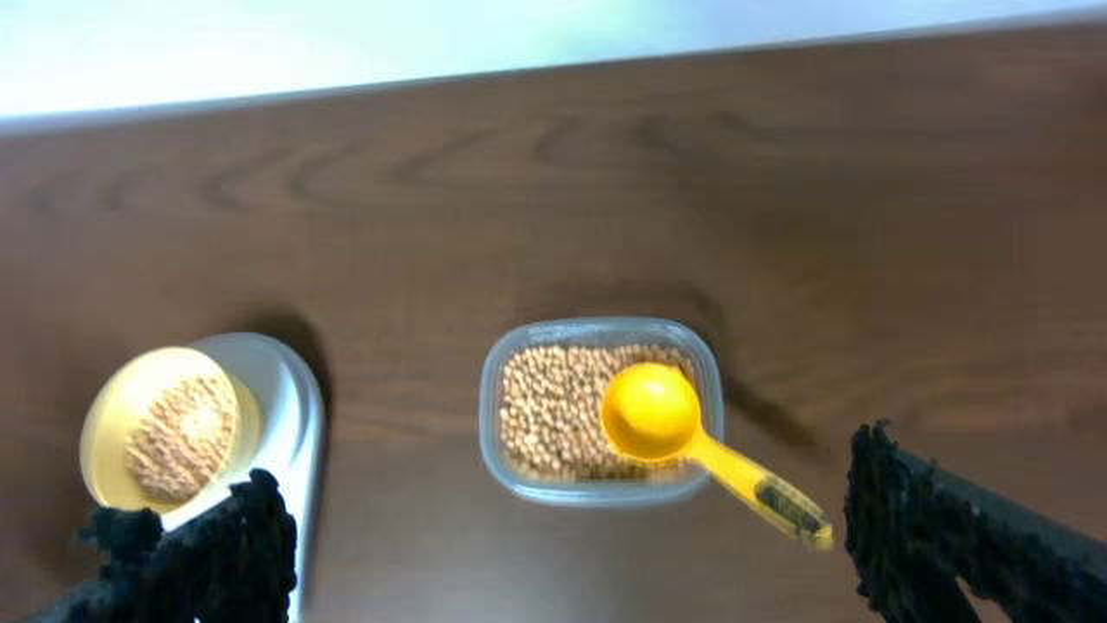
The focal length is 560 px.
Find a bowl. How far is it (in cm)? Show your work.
Position in the image: (159, 369)
Edges: (87, 415), (255, 449)
Apparent size = √((255 − 87)² + (449 − 415)²) = 171 px
Physical size ≈ 12.6 cm
Depth = focal length × physical size ÷ apparent size = 560 × 12.6 ÷ 171 = 41.3 cm
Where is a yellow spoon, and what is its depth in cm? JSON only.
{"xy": [651, 421], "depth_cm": 36.8}
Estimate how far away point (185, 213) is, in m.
0.547
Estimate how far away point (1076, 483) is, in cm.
38.6
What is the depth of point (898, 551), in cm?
7.4
